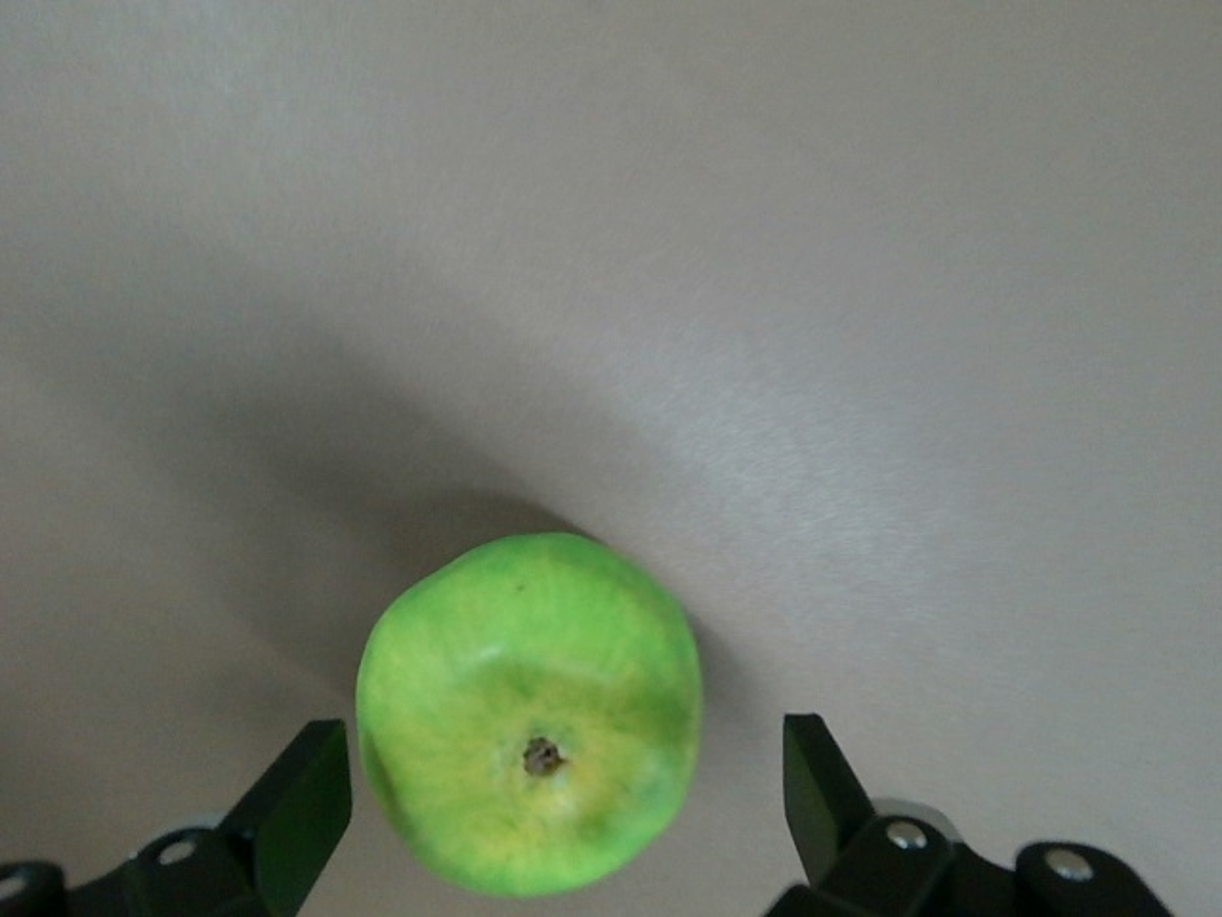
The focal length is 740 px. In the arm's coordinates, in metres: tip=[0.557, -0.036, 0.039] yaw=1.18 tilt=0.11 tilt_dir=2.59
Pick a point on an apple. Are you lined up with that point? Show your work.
Apple: pixel (527, 682)
Spot straight below the gripper: (566, 730)
Offset right in the image ≈ -0.006 m
Offset up in the image ≈ 0.020 m
Image right, in the arm's axes = (cos(yaw), sin(yaw)) = (cos(1.18), sin(1.18)) = (0.381, 0.925)
Image up, in the arm's axes = (-sin(yaw), cos(yaw)) = (-0.925, 0.381)
Move = offset right * image right + offset up * image up = -0.006 * (0.381, 0.925) + 0.020 * (-0.925, 0.381) = (-0.021, 0.002) m
Target = tip + move = (0.557, -0.036) + (-0.021, 0.002) = (0.536, -0.034) m
Distance to move = sqrt((-0.021)^2 + 0.002^2) = 0.021 m
Lined up (within 0.02 m)? 0.021 >= 0.02, so no
